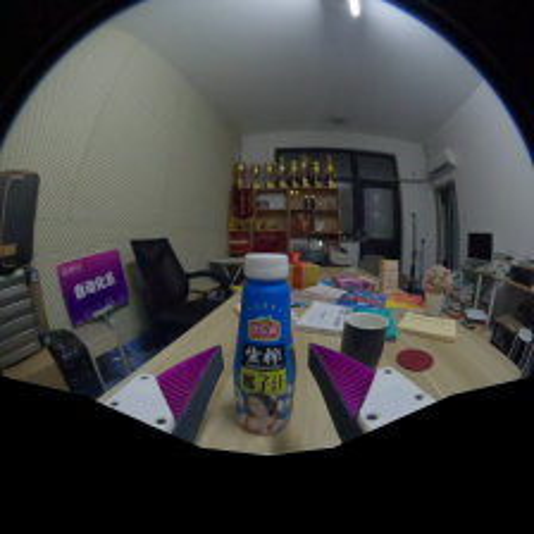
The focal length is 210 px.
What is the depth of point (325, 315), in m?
0.564
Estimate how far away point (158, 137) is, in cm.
144.5
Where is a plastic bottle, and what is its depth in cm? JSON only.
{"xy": [268, 354], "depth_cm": 17.8}
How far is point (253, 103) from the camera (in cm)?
230.7
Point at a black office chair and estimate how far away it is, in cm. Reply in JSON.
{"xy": [168, 282], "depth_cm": 140.9}
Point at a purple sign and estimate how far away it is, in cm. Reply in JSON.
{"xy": [91, 287], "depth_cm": 94.5}
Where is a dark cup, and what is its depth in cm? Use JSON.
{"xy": [363, 337], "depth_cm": 28.6}
